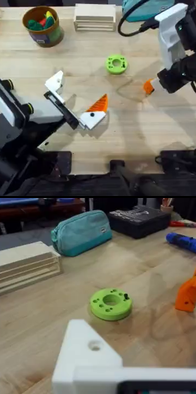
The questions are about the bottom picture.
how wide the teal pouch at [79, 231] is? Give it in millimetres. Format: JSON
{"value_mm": 106}
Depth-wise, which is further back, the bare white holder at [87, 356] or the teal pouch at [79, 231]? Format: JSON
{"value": "teal pouch"}
